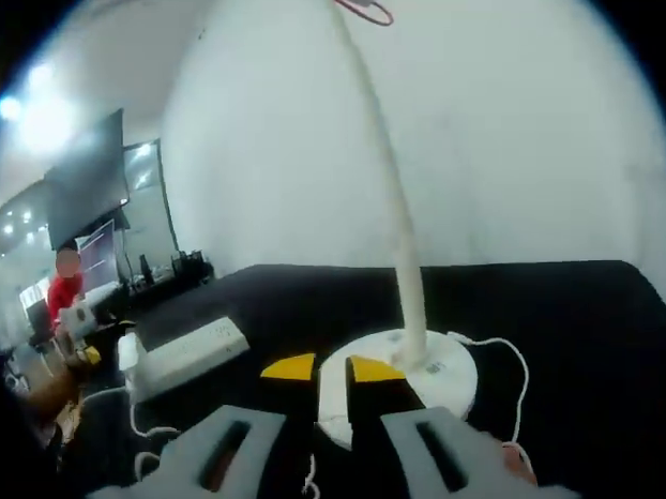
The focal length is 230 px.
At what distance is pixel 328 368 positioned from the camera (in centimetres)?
20.5

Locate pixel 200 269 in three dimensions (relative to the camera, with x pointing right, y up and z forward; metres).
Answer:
(-0.911, -0.133, 1.377)

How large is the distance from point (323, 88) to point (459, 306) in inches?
21.68

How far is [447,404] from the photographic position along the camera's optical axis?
12.2 centimetres

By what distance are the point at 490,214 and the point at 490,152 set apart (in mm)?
112

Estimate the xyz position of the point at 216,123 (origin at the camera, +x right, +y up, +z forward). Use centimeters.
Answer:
(-55.2, 60.3, 86.1)

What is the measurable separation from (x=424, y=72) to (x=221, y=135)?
89.4 centimetres

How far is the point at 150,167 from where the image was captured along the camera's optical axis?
2042 mm

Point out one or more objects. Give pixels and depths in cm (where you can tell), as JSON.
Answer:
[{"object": "power strip", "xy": [192, 353], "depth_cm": 23.5}, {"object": "dark screen", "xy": [90, 170]}]

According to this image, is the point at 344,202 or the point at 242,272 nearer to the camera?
the point at 344,202

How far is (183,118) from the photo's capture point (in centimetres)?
119.5

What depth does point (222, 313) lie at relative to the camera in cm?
43.7

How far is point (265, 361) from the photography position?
0.25 metres

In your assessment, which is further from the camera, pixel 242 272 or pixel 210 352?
pixel 242 272

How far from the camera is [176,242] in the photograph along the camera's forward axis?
2.28 m

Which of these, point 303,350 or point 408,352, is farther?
point 303,350

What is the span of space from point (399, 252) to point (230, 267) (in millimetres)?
1187

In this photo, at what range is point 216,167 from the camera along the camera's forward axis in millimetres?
955
